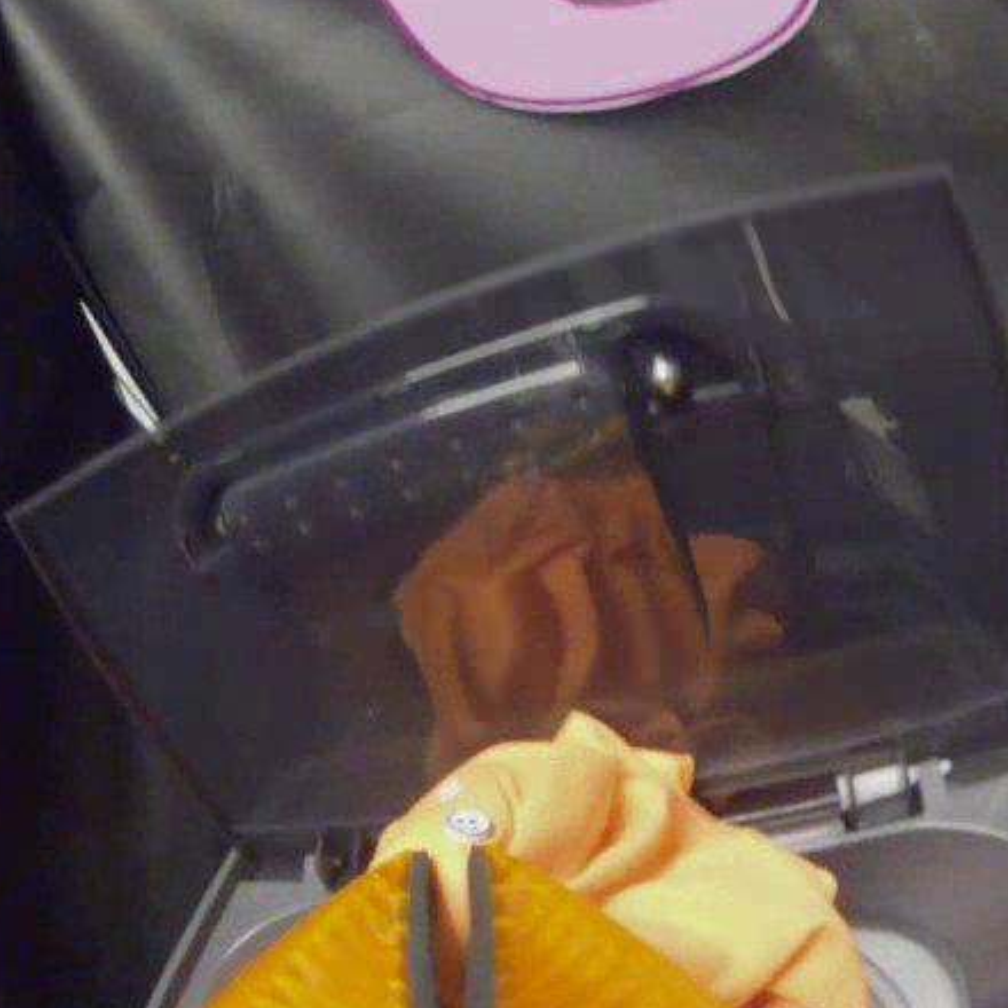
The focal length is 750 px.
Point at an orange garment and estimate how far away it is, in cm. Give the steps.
Location: (546, 596)
Edge pixels: (401, 634), (756, 590)
Apparent size = √((756 − 401)² + (634 − 590)²) = 358 px
Actual size ≈ 11.4 cm
Distance from the camera = focal length × actual size ÷ apparent size = 750 × 11.4 ÷ 358 = 23.9 cm
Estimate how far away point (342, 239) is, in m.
0.445
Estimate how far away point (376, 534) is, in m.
0.230
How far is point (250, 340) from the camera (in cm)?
45.8
